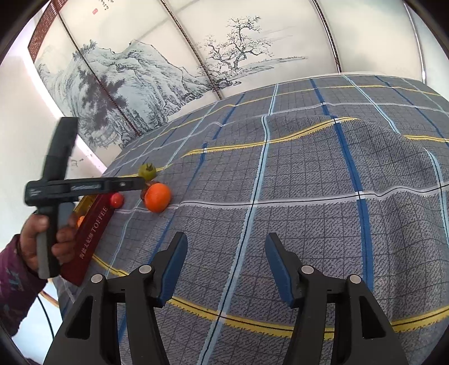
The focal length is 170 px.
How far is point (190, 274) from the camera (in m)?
0.15
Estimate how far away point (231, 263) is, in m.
0.14
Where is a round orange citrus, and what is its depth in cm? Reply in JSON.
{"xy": [158, 196], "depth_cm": 21.6}
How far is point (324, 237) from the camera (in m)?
0.12
